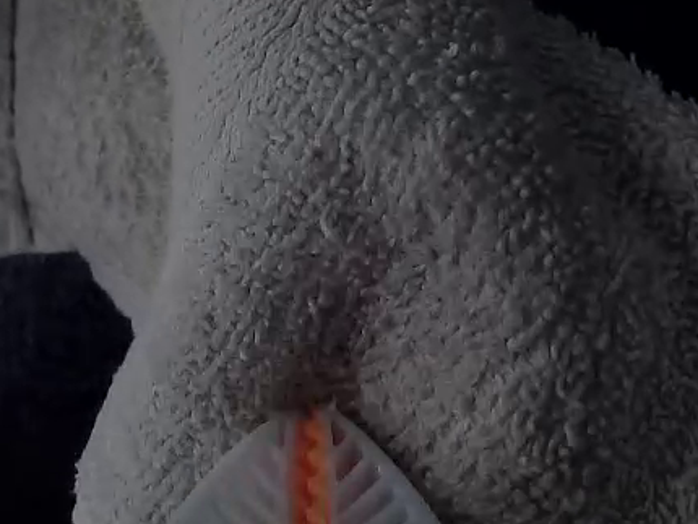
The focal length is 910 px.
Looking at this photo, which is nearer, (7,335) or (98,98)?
(98,98)

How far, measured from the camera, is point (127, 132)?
144mm

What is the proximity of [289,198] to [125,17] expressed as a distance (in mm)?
47

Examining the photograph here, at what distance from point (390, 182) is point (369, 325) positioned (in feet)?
0.066

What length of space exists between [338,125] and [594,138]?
3.9 centimetres

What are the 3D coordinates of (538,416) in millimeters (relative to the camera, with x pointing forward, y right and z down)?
(116, 25, 20)

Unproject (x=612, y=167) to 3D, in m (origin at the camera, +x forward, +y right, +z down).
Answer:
(0.127, 0.039, -0.014)

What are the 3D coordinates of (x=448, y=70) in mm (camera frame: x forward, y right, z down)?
(120, 14, -26)

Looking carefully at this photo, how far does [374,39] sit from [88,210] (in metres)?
0.061

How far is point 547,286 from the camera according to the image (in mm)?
117

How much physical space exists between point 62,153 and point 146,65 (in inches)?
0.88

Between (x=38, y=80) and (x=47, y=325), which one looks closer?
(x=38, y=80)

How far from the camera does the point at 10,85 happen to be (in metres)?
0.144

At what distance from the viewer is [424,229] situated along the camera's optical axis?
12.1cm

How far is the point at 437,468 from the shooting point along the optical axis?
120 millimetres

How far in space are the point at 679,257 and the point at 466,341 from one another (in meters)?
0.035

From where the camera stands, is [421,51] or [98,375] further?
[98,375]

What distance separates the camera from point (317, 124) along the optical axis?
12.1 centimetres

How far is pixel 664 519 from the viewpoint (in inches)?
4.76

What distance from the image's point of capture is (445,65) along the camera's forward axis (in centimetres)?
12.1

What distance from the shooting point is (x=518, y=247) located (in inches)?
4.64
